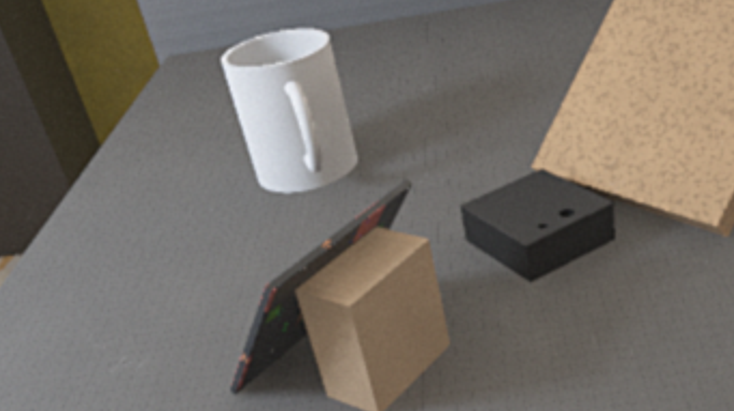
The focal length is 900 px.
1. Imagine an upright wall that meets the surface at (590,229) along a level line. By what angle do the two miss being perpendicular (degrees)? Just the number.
89
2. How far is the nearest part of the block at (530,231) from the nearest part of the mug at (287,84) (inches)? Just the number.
4.8
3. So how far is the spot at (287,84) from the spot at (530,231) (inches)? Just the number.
8.6
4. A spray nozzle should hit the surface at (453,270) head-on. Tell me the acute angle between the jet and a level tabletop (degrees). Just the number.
90
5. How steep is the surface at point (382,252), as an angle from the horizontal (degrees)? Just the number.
0
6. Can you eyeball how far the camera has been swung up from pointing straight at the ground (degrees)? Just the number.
63
